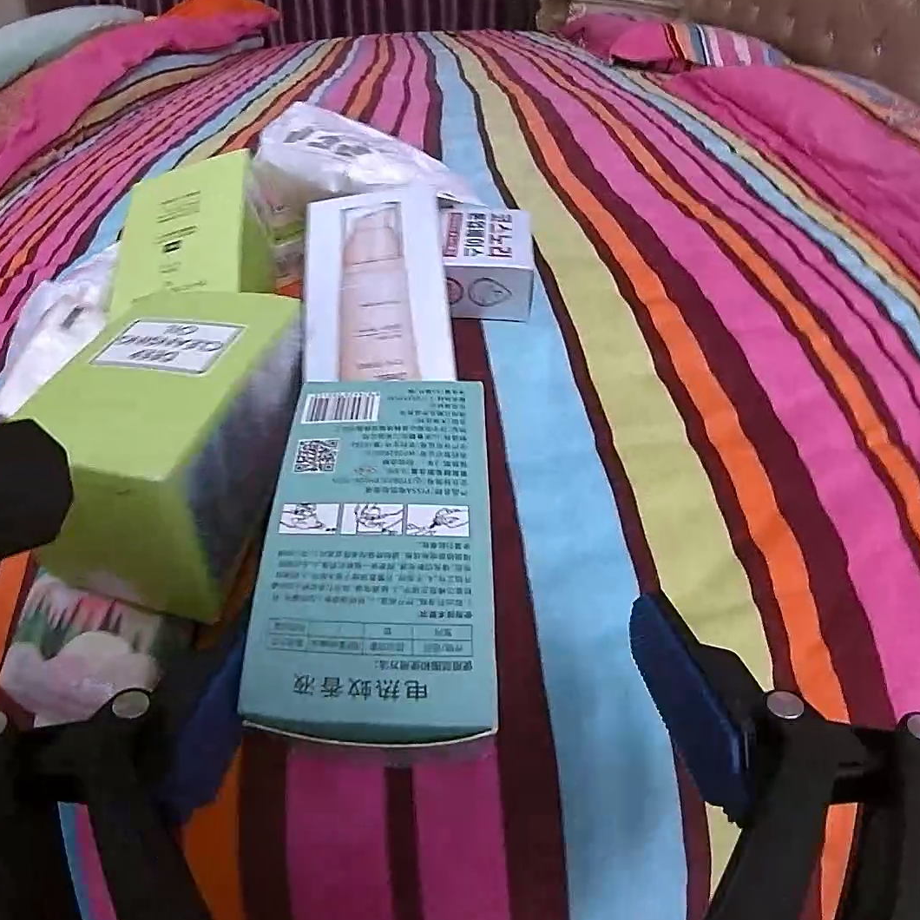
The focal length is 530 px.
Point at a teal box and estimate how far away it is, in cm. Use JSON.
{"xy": [370, 638], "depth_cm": 8.9}
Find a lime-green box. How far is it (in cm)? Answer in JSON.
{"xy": [172, 411], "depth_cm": 10.2}
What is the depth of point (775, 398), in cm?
19.6
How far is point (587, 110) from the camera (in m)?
0.466
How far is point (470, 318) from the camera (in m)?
0.224
